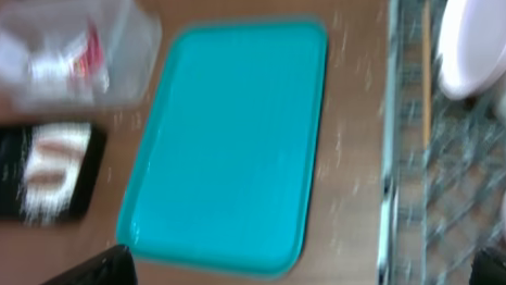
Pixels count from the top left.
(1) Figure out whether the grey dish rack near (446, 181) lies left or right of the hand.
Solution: right
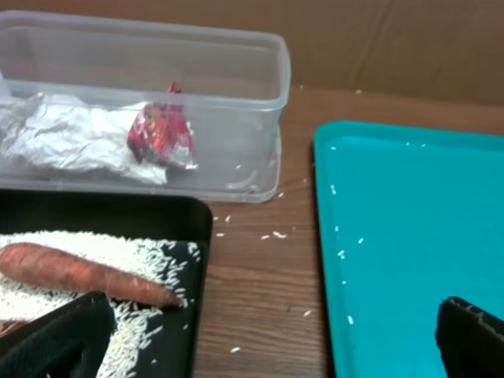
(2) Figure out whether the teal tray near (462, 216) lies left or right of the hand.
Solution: right
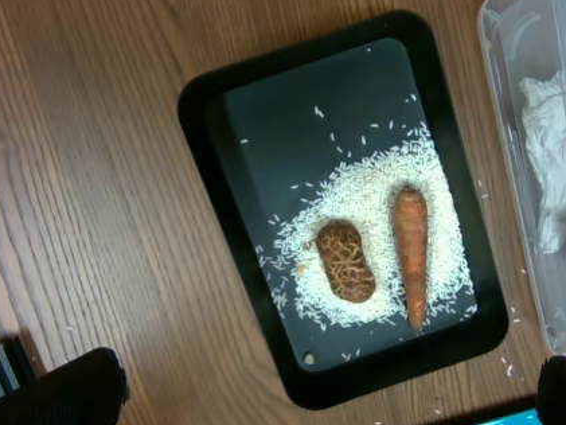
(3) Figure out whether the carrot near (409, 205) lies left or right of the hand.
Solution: right
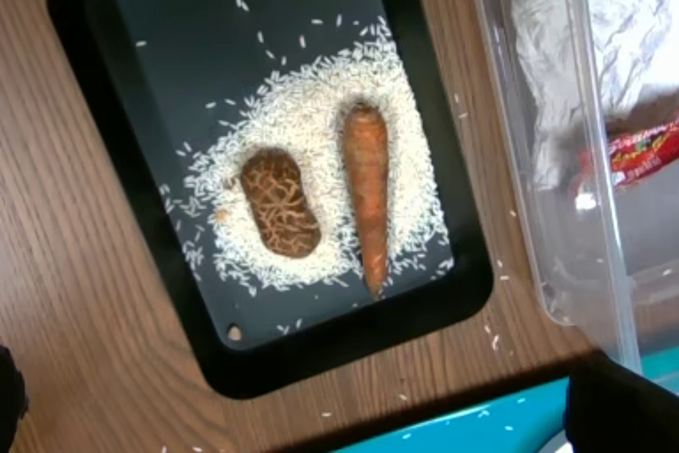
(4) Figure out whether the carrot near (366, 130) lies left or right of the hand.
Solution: right
